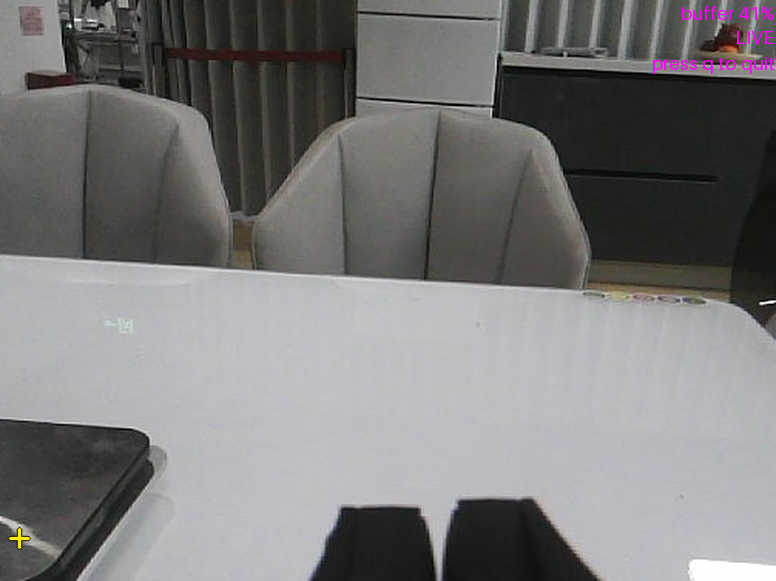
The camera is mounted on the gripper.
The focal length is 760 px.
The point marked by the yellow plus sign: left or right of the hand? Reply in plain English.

The point marked by the yellow plus sign? left.

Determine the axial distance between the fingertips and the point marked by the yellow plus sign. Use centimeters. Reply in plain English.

20.6 cm in the pointing direction.

